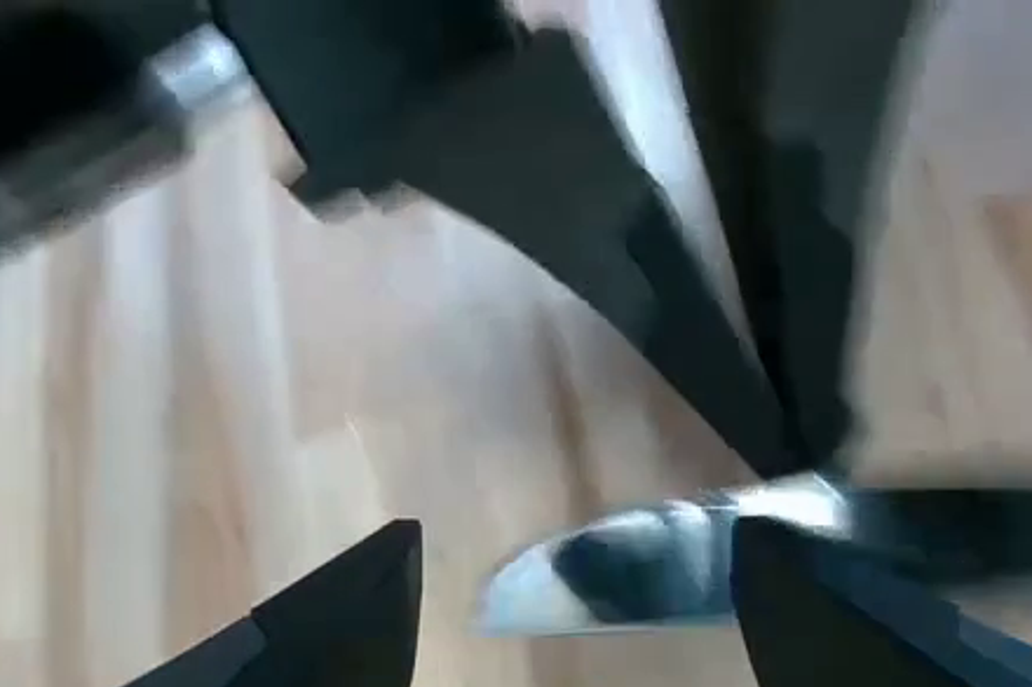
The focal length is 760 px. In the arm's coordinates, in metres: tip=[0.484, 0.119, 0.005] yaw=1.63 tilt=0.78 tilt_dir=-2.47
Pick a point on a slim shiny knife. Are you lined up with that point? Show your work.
Slim shiny knife: at (664, 563)
Spot straight below the gripper: (626, 560)
Error right in the picture ≈ 0.006 m
Error up in the picture ≈ 0.000 m
Picture right, in the arm's axes = (cos(yaw), sin(yaw)) = (cos(1.63), sin(1.63)) = (-0.059, 0.998)
Picture up, in the arm's axes = (-sin(yaw), cos(yaw)) = (-0.998, -0.059)
Move = error right × picture right + error up × picture up = 0.006 × (-0.059, 0.998) + 0.000 × (-0.998, -0.059) = (0.000, 0.006) m
Target = tip + move = (0.484, 0.119) + (0.000, 0.006) = (0.484, 0.125) m
Distance to move = √(0.000² + 0.006²) = 0.006 m
Lined up (within 0.02 m)? 0.006 < 0.02, so yes
